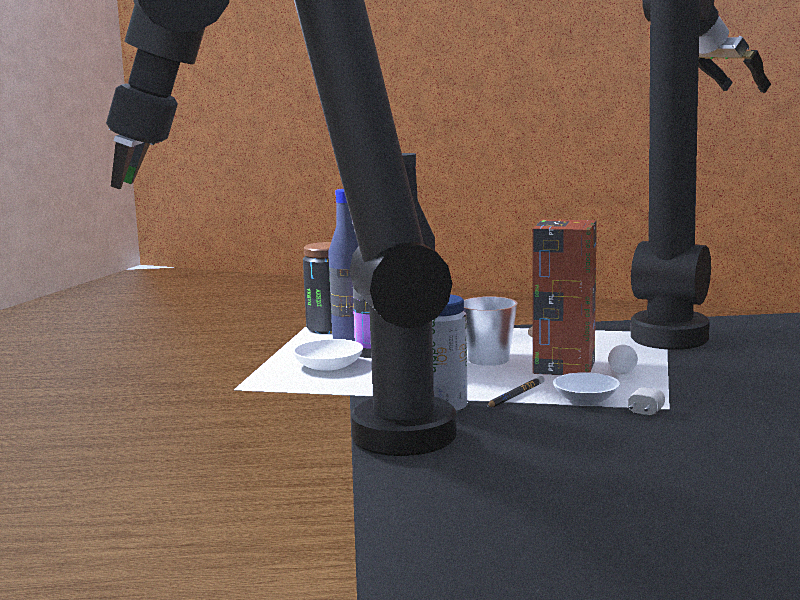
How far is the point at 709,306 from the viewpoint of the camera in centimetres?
491.3

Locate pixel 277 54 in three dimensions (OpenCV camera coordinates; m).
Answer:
(-0.612, -1.227, 5.524)

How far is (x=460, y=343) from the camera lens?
4.439ft

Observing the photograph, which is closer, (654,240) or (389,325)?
(389,325)

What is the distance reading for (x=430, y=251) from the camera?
1203 millimetres

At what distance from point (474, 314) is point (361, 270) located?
0.339 meters

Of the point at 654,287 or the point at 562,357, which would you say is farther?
the point at 654,287

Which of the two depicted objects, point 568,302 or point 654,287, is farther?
point 654,287

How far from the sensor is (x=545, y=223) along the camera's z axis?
1.504 m

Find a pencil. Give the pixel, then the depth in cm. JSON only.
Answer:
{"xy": [515, 391], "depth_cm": 142.4}

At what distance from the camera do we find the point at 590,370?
59.62 inches

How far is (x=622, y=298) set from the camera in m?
5.072

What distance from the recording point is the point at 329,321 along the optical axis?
5.710 ft

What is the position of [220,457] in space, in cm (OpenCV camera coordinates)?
(-54.2, 47.5, 333.6)

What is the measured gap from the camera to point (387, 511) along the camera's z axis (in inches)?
43.39

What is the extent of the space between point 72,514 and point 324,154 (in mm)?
2930

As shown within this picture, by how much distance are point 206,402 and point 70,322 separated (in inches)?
55.97

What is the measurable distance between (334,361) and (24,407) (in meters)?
2.629
